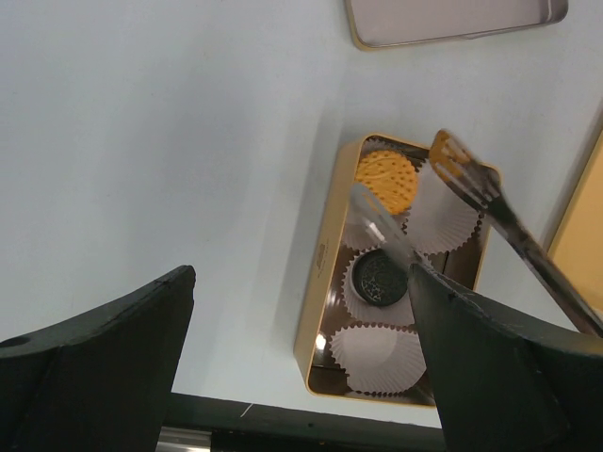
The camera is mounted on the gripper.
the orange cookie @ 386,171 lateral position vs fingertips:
6.4 centimeters to the right
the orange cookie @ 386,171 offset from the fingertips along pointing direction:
12.7 centimeters
